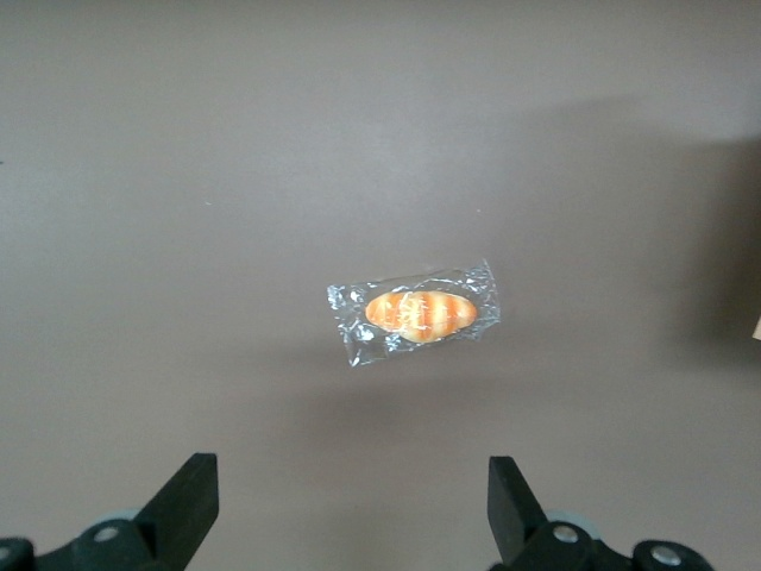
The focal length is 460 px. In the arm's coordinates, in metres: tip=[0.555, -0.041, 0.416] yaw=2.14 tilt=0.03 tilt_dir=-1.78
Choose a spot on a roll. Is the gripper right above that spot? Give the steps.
Roll: pixel (417, 312)
Spot straight below the gripper: (378, 284)
Offset right in the picture ≈ 0.048 m
Offset up in the picture ≈ -0.032 m
Picture right, in the arm's axes = (cos(yaw), sin(yaw)) = (cos(2.14), sin(2.14)) = (-0.539, 0.842)
Picture up, in the arm's axes = (-sin(yaw), cos(yaw)) = (-0.842, -0.539)
Move = offset right × picture right + offset up × picture up = 0.048 × (-0.539, 0.842) + (-0.032) × (-0.842, -0.539) = (0.001, 0.058) m
Goal = tip + move = (0.555, -0.041) + (0.001, 0.058) = (0.556, 0.017) m
Length of the move = √(0.001² + 0.058²) = 0.058 m
Lined up (within 0.02 m)? 0.058 ≥ 0.02, so no
